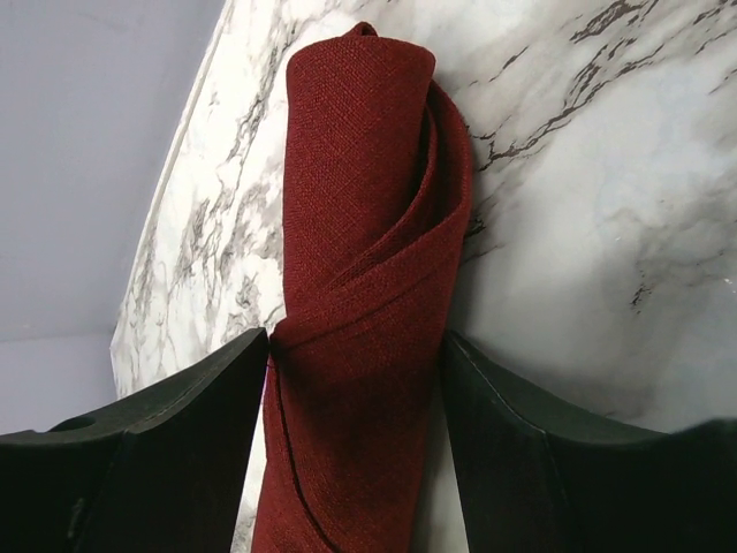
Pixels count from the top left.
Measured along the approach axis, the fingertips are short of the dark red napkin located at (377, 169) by 0.9 inches.
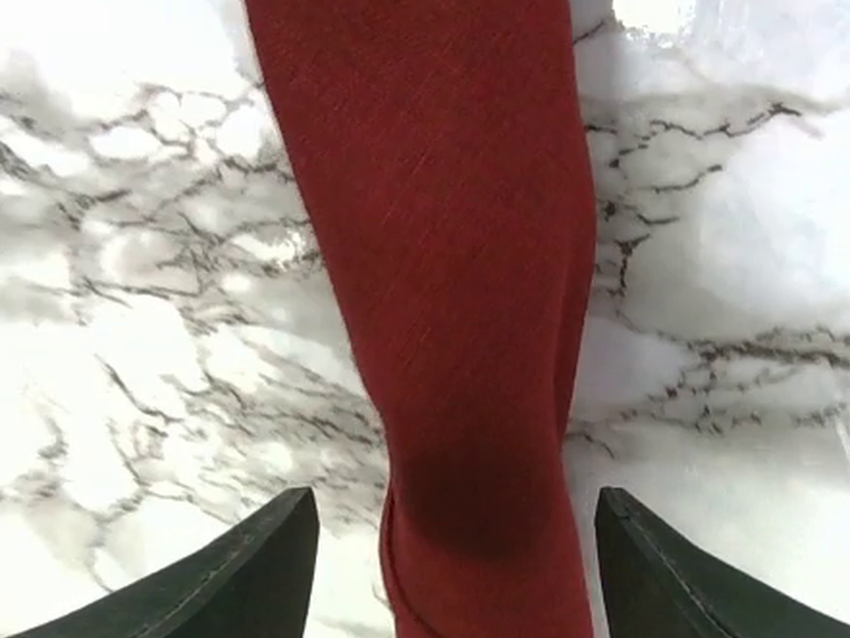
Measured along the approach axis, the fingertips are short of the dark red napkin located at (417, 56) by 1.8 inches.
